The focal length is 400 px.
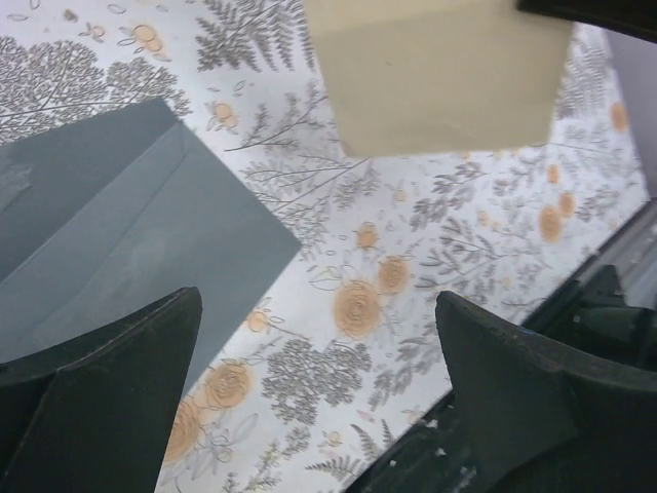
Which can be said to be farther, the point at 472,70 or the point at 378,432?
the point at 378,432

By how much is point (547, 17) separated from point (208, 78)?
0.186 metres

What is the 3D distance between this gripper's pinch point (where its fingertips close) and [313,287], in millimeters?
131

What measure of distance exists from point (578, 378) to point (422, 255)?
265mm

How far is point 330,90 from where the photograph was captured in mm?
195

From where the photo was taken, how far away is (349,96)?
0.639ft

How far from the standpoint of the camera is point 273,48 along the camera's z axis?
273 mm

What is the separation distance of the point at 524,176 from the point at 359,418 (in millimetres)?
289

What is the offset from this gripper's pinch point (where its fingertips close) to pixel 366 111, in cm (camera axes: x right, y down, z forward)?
(2.4, -8.6, 4.9)

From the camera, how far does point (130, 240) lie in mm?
224

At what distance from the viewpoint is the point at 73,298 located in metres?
0.209

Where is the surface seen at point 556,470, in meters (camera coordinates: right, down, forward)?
(0.044, 0.041, 0.074)

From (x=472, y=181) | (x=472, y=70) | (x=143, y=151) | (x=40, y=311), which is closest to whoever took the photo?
(x=472, y=70)

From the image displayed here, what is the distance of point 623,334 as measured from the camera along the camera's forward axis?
0.383m

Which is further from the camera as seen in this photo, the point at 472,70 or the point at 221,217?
the point at 221,217

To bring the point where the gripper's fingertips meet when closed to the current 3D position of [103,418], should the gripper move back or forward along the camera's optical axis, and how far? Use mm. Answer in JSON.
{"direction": "back", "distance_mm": 66}

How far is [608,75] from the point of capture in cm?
50.4

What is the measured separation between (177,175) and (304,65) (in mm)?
123

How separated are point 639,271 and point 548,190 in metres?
0.217

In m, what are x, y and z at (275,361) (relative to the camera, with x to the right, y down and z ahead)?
(-0.029, 0.072, 0.264)

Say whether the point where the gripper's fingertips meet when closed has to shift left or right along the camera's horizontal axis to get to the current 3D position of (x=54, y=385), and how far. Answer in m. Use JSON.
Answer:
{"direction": "left", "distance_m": 0.044}

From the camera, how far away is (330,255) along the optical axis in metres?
0.288

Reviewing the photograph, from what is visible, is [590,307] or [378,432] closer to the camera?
[378,432]

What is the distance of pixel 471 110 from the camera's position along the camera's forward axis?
7.23 inches

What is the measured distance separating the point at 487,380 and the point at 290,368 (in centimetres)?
18.2

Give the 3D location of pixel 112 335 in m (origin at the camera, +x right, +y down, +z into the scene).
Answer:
(-0.050, 0.020, 0.096)

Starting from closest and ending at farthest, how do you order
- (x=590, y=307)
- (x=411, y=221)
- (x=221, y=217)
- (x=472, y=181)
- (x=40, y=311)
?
(x=40, y=311), (x=221, y=217), (x=411, y=221), (x=472, y=181), (x=590, y=307)
